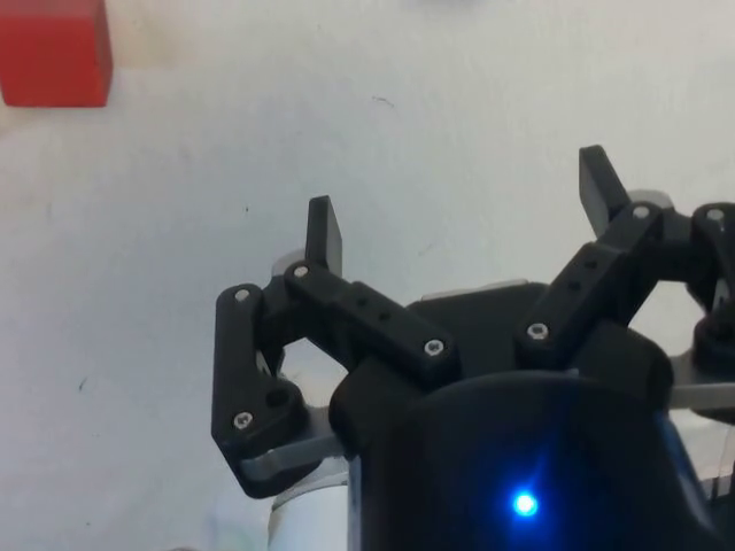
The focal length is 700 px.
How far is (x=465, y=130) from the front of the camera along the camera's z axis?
473 millimetres

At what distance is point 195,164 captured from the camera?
0.455 m

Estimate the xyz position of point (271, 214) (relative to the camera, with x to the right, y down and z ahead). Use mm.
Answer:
(-69, -52, 491)

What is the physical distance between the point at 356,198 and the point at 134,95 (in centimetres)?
15.9

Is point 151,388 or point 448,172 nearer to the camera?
point 448,172

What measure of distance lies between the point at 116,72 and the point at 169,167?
6.7 centimetres

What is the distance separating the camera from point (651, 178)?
52.9 cm

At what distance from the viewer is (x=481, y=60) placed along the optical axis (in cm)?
44.1

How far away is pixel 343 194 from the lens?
491 millimetres

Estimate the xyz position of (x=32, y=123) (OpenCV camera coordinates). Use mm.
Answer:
(-200, -98, 418)

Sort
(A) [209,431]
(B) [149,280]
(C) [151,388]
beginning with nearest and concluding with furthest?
(B) [149,280] → (C) [151,388] → (A) [209,431]

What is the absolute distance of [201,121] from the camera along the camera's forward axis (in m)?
0.436

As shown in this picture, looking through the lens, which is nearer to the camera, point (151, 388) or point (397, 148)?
point (397, 148)

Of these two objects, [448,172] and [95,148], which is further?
[448,172]

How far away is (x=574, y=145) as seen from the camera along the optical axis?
1.629 feet

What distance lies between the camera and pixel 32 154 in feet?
1.415

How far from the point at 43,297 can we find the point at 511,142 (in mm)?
350

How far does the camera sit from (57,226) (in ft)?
1.536

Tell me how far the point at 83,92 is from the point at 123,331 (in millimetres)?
229

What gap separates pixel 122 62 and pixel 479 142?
0.233 meters

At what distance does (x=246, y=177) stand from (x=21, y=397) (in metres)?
0.276

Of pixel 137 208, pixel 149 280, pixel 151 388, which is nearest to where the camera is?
pixel 137 208

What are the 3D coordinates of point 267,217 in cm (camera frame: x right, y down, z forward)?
(-7.3, -5.0, 49.3)
